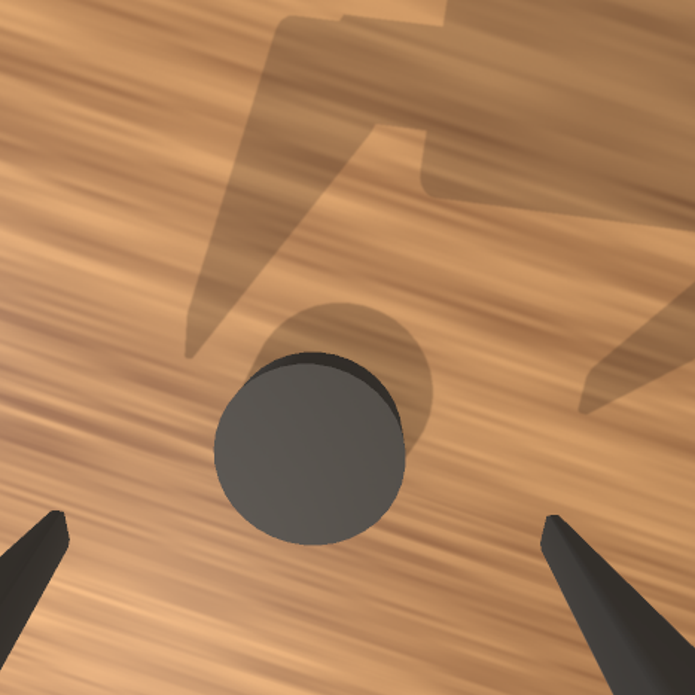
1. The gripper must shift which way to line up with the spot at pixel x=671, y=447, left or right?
Right, as far as I can tell.
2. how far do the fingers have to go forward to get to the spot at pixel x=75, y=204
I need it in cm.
About 5.6 cm.
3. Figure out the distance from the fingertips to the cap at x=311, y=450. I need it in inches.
It's 0.9 in.
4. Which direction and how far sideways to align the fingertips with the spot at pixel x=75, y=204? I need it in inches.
From here, 2.5 in left.
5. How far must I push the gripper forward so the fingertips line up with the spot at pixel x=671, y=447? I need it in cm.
Roughly 2.6 cm.
